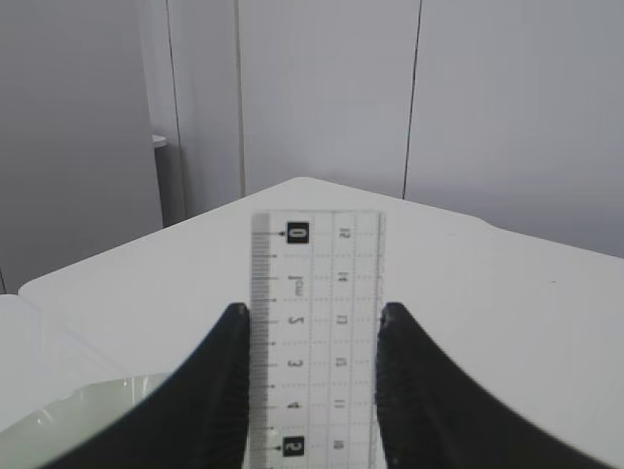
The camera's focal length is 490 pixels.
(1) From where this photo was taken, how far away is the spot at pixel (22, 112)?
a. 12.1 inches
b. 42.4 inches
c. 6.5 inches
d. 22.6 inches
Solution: b
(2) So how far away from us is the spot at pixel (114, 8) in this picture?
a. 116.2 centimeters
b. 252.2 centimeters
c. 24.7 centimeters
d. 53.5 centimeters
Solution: a
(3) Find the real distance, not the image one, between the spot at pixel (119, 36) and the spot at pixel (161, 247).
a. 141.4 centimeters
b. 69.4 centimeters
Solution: b
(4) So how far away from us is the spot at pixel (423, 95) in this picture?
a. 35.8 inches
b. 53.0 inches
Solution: a
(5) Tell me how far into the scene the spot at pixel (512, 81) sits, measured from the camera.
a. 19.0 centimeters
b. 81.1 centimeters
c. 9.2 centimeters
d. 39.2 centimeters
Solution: b
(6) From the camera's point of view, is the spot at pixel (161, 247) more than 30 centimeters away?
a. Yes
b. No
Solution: a
